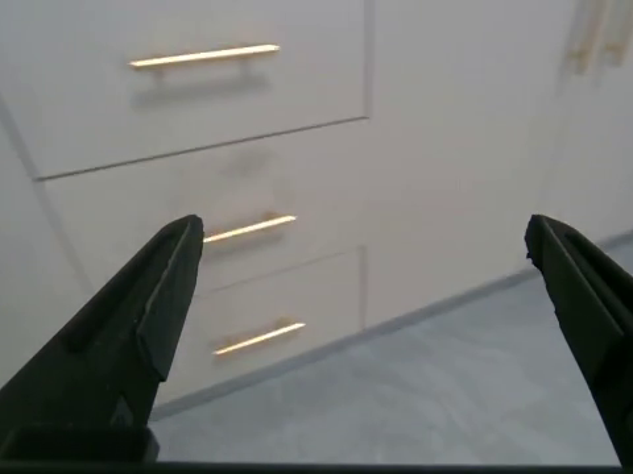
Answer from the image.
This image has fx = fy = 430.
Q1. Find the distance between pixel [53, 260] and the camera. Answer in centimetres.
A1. 51.7 cm

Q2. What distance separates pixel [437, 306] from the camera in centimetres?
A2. 95.8 cm

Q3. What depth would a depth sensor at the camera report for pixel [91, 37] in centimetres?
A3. 41.0 cm

